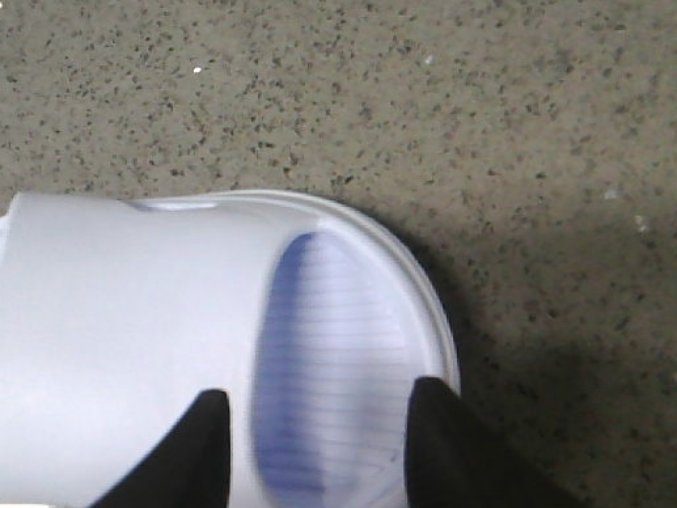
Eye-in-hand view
The z-distance from the camera to point <59, 123> is 25.7 cm.
Of point <111, 367> and point <613, 125>, the one farther from the camera is point <613, 125>.
The direct distance between point <148, 182> and point <111, 367> works out to 9.4 cm.
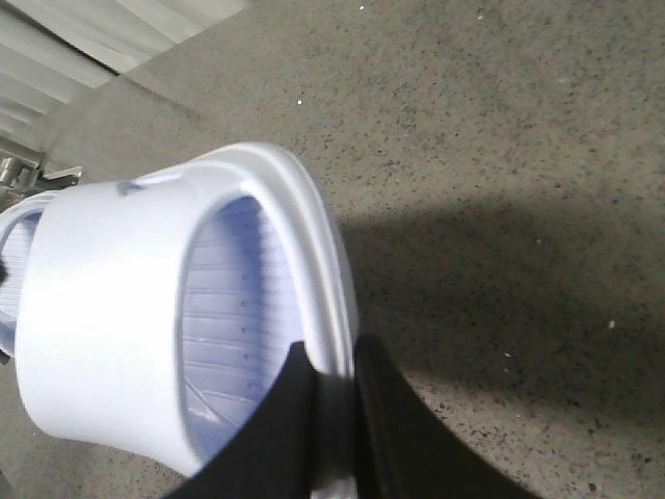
The z-distance from the camera to point <134, 337> is 12.2 cm.
Of point <123, 175> and point <47, 291>, the one farther from the camera is point <123, 175>.
The direct distance between point <95, 281> and point <147, 190> works out to 2.8 cm.
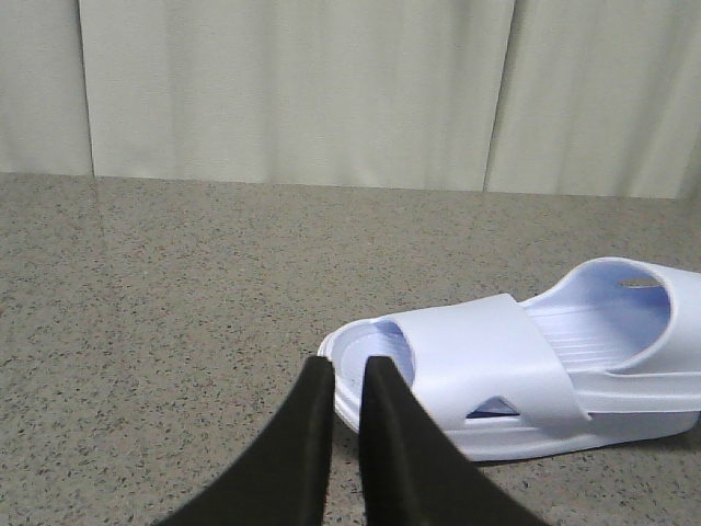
The z-distance from the camera to point <203, 36> is 52.4 cm.
Of point <200, 138> and point <467, 351>, the one farther from the camera is point <200, 138>.
The direct distance between point <250, 153> and point <306, 430> works out to 53.2 cm.
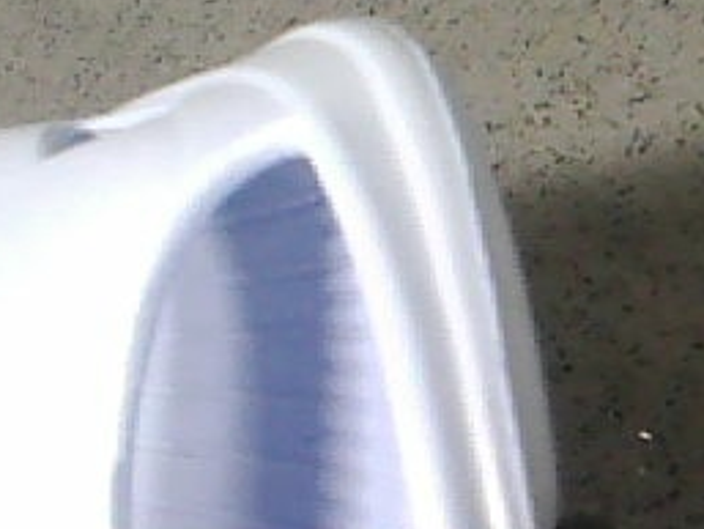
The z-distance from the camera to point <688, 67> is 30.6 cm.
Of point <393, 42> and point <686, 508>, the one farther from the camera is point <686, 508>.
The direct distance between point <636, 308> and point <395, 516> works out to 16.1 cm.
